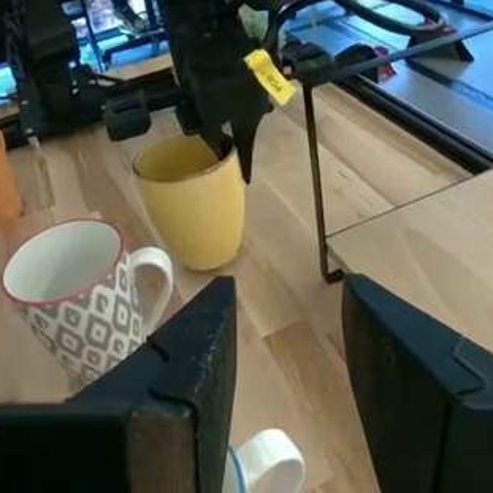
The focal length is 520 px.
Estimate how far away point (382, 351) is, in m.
0.081
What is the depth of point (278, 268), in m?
0.461
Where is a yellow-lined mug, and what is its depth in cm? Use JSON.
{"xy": [192, 189], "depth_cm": 39.7}
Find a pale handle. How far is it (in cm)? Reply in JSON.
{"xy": [270, 454], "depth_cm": 23.3}
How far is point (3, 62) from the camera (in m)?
0.983
